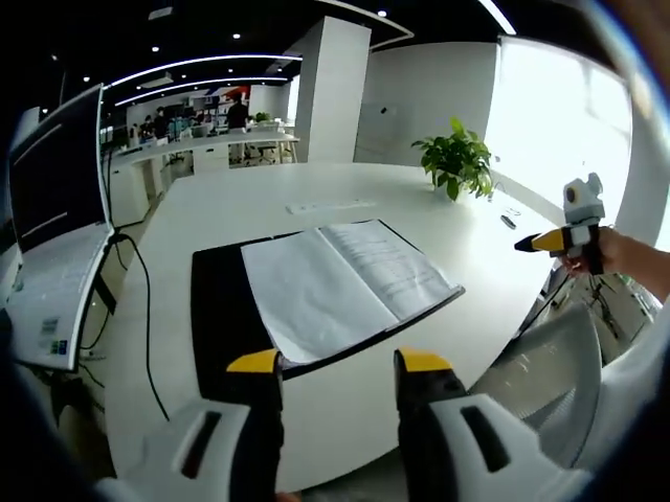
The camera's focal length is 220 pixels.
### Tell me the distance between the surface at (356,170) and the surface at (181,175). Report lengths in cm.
approx 408.2 cm

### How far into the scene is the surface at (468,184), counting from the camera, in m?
The depth is 0.857 m.

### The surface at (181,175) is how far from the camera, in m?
Its depth is about 3.395 m.

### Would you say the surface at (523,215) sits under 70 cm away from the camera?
No.

